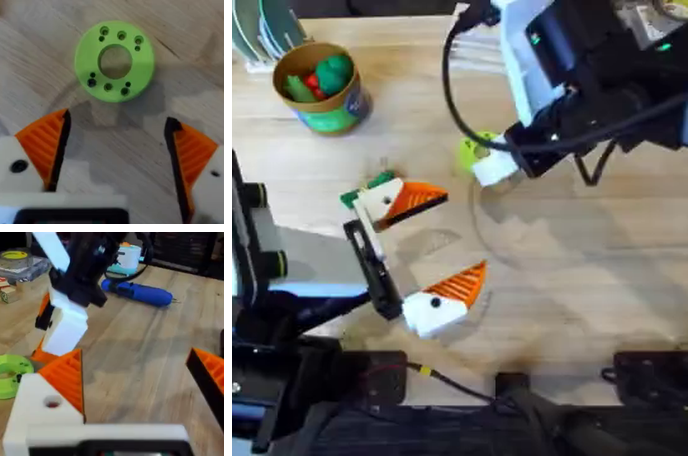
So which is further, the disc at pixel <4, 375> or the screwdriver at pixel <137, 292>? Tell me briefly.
Looks like the screwdriver.
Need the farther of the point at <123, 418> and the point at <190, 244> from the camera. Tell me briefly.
The point at <190, 244> is farther.
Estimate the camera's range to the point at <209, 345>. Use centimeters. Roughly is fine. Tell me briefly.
Around 53cm.
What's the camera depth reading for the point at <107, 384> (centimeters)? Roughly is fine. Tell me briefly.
Its depth is about 39cm.
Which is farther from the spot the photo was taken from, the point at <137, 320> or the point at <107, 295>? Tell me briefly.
It's the point at <107, 295>.
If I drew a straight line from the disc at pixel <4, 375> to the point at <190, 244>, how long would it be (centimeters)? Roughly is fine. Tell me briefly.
Best guess: 171cm.
